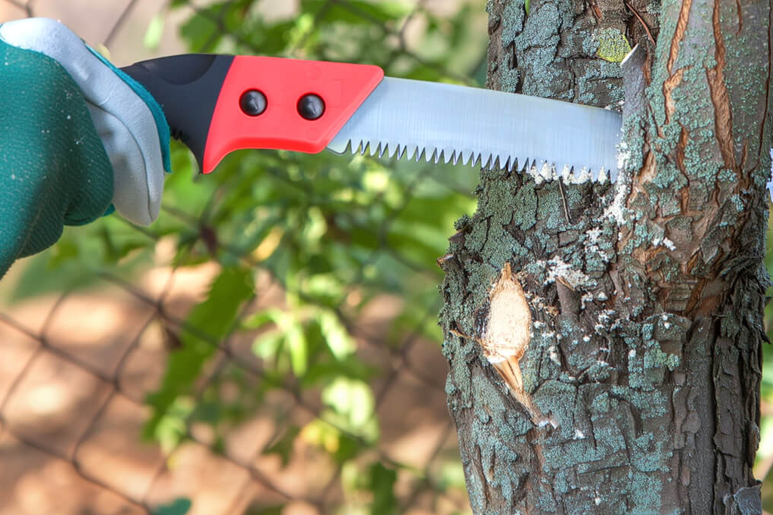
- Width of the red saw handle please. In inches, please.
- 1.7in
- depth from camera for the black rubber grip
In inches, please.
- 30.1in
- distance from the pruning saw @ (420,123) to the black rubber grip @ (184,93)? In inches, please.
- 4.5in
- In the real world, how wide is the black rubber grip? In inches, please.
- 1.6in
